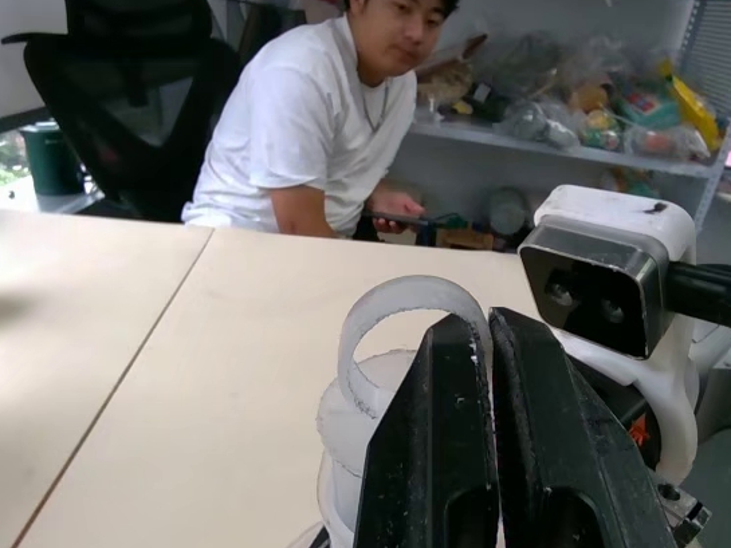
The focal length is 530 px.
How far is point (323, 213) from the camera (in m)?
0.91
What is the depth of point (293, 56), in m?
0.84
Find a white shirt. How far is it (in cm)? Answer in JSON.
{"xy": [291, 127], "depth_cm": 84.4}
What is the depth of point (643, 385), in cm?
17.2
